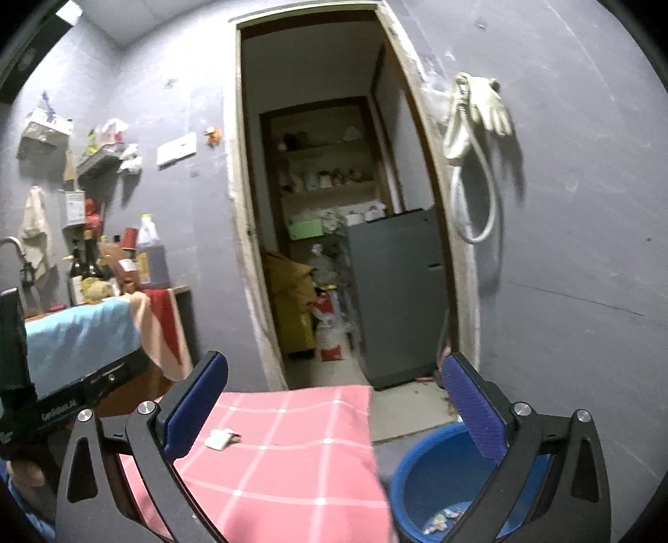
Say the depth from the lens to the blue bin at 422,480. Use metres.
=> 0.34 metres
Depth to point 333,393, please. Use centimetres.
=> 44 centimetres
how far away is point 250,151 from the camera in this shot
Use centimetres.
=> 86 centimetres
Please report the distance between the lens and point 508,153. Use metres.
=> 0.55 metres
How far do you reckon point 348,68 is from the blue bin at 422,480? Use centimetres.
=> 222 centimetres
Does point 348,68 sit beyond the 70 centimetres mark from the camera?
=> Yes
